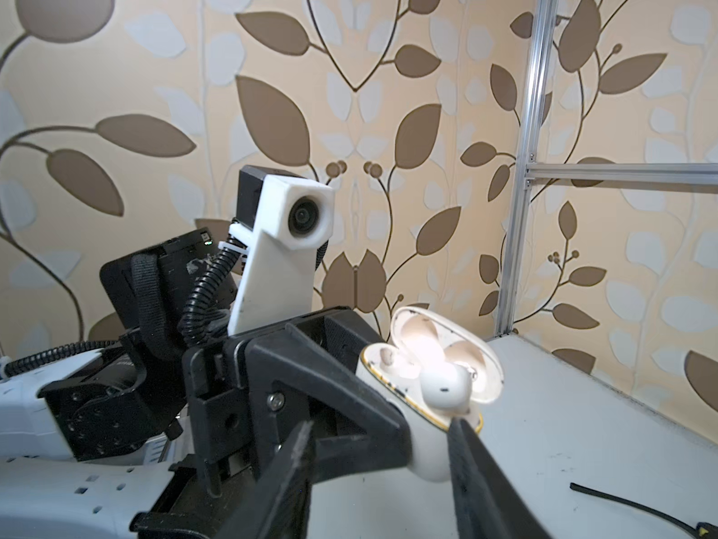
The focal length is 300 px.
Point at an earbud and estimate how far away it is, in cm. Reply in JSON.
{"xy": [444, 378], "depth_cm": 10.5}
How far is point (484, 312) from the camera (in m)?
0.885
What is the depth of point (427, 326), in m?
0.136
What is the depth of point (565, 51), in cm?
70.4
